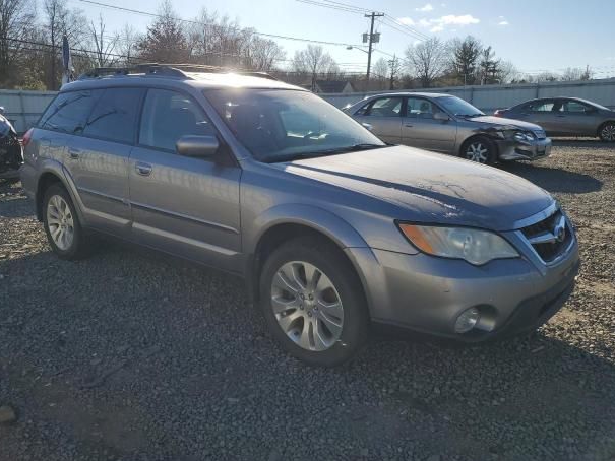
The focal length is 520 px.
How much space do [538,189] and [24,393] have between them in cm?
331

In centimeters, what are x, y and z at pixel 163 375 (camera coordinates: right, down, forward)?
(-84, 85, 304)

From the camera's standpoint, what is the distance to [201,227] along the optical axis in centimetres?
359

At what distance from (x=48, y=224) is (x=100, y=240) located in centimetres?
62

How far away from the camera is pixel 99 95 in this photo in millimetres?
4610

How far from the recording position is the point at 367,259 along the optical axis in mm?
2747

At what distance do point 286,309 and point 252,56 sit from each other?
57.2m

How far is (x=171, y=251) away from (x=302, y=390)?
1576mm

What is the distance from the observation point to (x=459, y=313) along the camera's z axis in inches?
102

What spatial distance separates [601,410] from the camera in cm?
270

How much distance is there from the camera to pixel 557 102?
15.7 meters

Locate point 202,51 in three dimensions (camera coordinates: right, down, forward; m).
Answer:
(-9.96, -17.07, 49.42)

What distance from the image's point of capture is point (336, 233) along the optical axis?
2830 millimetres

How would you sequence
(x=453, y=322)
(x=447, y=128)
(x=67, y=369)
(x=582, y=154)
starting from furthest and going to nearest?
(x=582, y=154) > (x=447, y=128) > (x=67, y=369) > (x=453, y=322)

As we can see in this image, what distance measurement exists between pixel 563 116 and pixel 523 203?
47.7ft

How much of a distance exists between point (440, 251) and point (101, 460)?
1869 mm

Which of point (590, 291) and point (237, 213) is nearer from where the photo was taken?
point (237, 213)

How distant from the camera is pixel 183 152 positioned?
3.35 m

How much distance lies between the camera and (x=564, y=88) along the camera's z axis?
24.7 m

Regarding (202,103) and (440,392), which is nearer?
(440,392)

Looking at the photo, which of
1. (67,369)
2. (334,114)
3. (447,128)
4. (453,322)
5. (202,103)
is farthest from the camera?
(447,128)

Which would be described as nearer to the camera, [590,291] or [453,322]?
[453,322]

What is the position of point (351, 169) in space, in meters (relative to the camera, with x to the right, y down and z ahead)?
(0.27, -0.38, 3.25)
